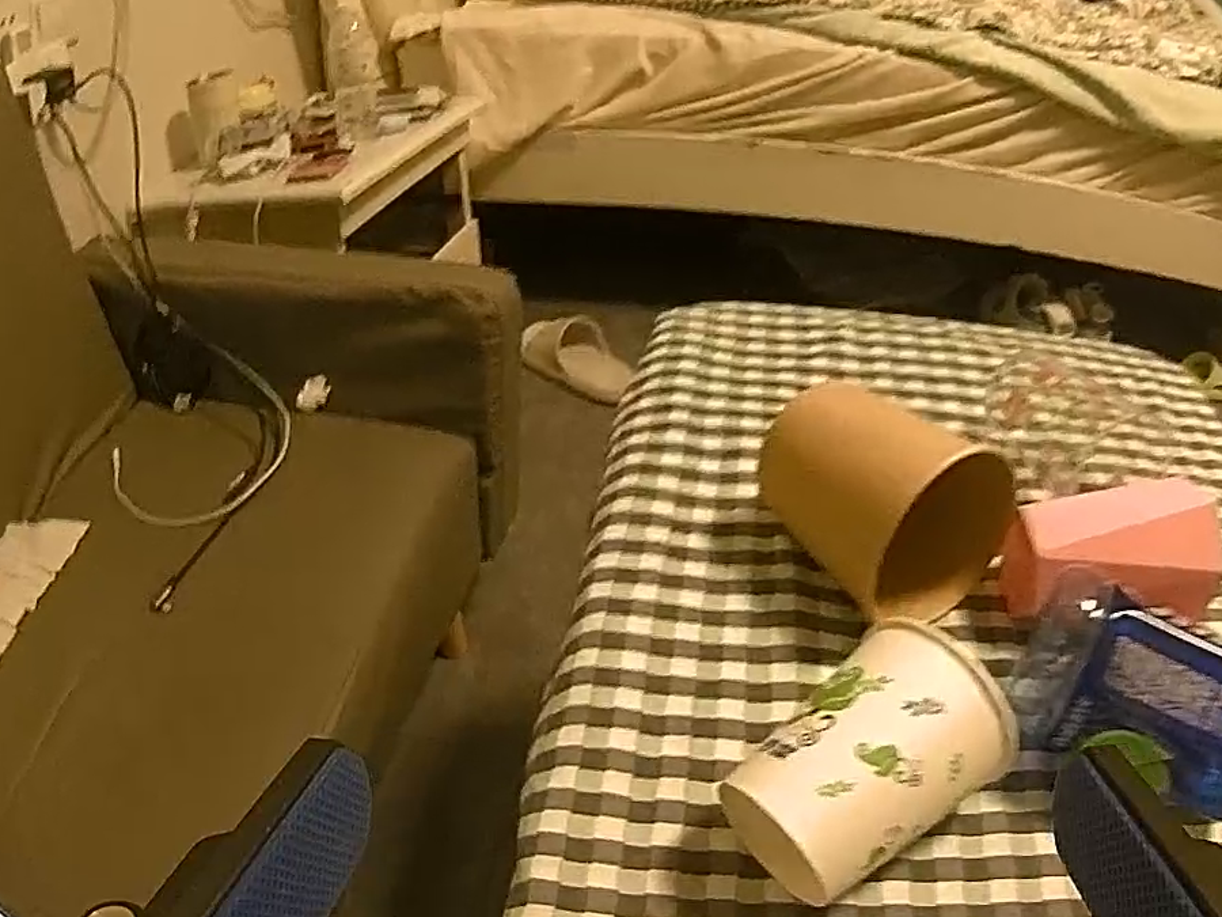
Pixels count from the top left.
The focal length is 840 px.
Q: Compute the real length of the brown paper cup located at <902, 468>. Use inches.
A: 4.5 inches
Q: What's the straight distance from the brown paper cup located at <902, 468> over to the pink box located at <1150, 541>, in inches?
A: 4.8 inches
Q: What does the brown paper cup located at <902, 468> measure across, in inches?
A: 2.9 inches
Q: Compare the white paper cup located at <910, 724> with the brown paper cup located at <902, 468>: which one is closer to the camera?
A: the white paper cup
